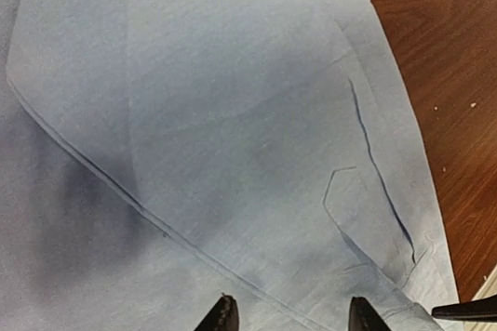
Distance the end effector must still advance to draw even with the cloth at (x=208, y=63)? 8.7 cm.
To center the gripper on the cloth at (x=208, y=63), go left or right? Left.
